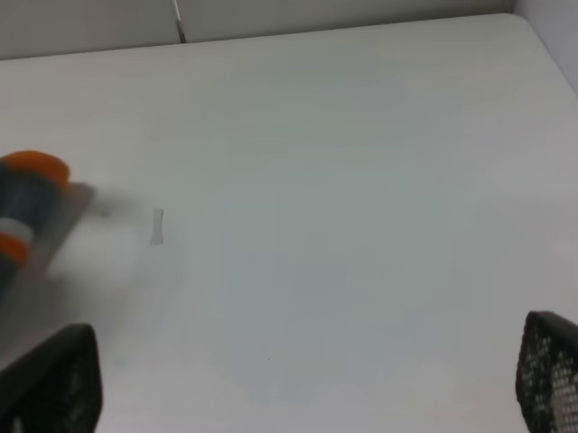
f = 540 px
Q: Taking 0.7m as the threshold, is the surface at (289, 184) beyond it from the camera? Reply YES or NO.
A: NO
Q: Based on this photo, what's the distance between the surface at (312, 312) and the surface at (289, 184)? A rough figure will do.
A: ~0.14m
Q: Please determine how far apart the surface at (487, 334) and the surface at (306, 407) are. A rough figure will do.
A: ~0.14m
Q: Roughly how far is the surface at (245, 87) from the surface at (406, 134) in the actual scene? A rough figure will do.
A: ~0.19m
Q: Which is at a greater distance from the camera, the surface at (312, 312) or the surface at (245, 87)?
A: the surface at (245, 87)
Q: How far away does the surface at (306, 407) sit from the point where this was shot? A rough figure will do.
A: ~0.36m
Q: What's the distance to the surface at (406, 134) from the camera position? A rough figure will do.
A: ~0.53m
